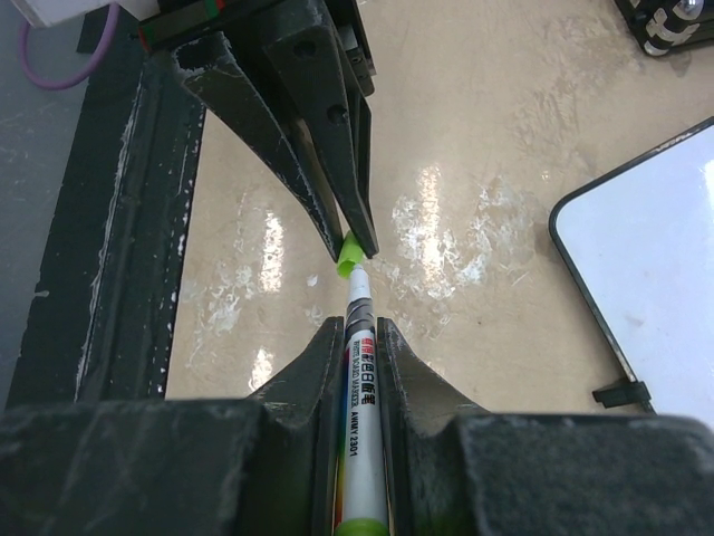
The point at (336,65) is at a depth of 0.15 meters.
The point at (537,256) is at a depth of 0.37 meters.
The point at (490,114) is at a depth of 0.40 meters.
